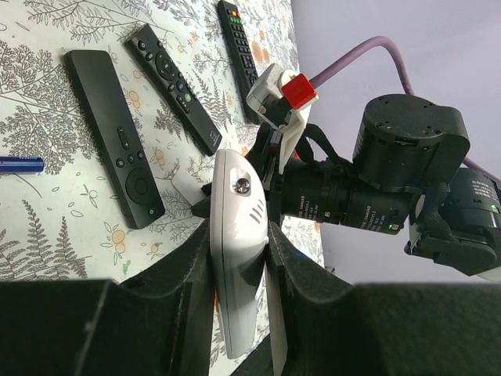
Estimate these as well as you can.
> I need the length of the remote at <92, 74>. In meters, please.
0.149 m
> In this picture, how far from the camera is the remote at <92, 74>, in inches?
9.4 in
